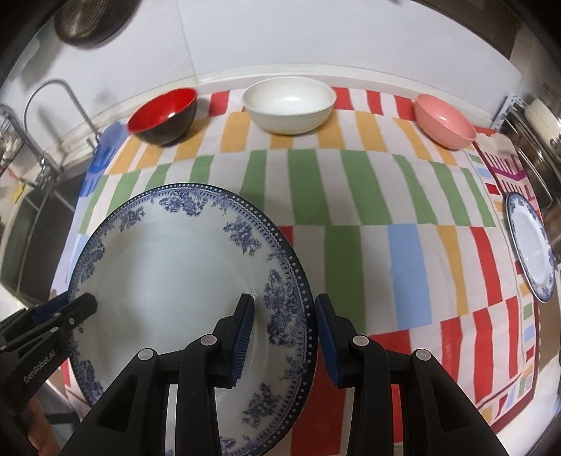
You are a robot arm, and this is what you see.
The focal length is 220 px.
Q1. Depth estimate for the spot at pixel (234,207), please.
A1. 14.0 centimeters or so.

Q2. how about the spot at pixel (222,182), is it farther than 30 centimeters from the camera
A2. No

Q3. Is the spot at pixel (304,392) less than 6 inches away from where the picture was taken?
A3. Yes

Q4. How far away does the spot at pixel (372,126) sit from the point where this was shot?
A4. Somewhere near 27.9 centimeters.

